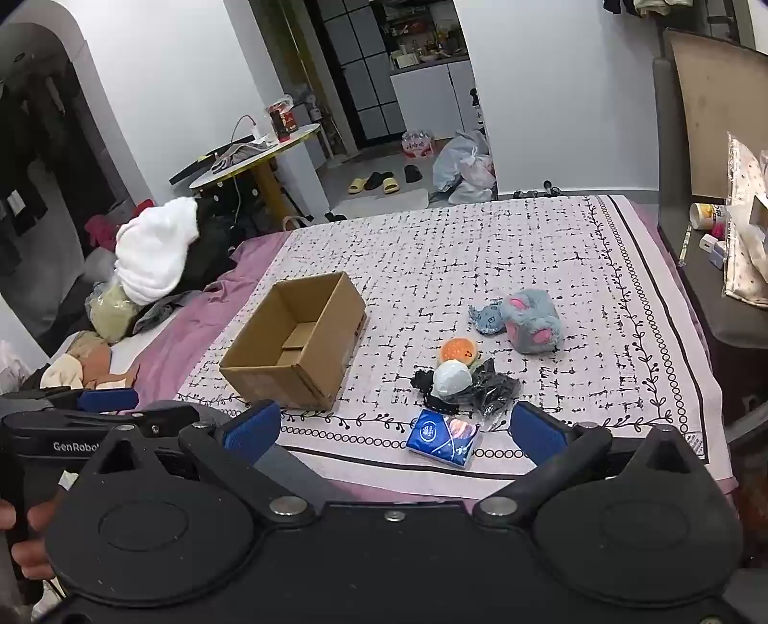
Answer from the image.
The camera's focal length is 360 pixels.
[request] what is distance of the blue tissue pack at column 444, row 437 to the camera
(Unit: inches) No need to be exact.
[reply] 15
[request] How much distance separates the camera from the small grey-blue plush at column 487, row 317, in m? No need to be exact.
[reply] 0.53
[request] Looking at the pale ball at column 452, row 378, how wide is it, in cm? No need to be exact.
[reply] 5
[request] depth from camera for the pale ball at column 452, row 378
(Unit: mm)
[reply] 405
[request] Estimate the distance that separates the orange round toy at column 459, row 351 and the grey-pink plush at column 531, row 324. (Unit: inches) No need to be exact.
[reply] 4
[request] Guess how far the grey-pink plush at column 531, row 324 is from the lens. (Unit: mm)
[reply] 434
